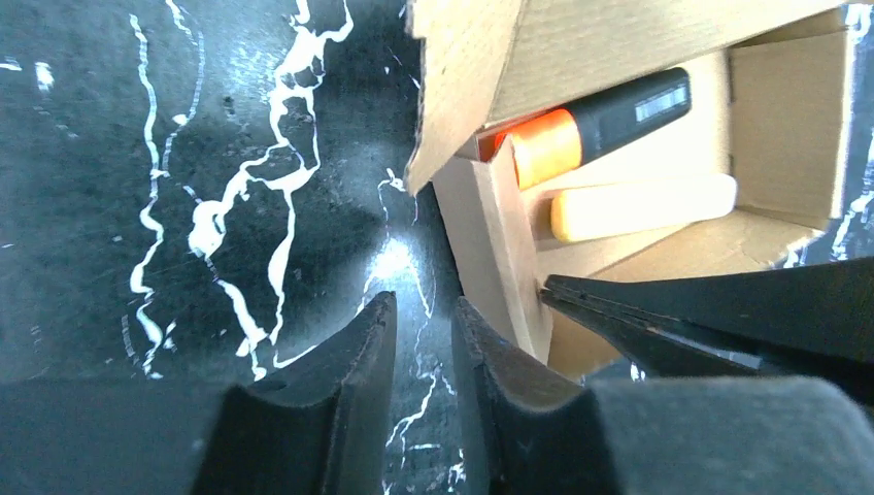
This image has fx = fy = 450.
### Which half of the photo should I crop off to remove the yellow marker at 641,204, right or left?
right

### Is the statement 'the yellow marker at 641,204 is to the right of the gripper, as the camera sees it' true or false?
true

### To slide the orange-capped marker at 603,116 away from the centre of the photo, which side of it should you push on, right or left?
left

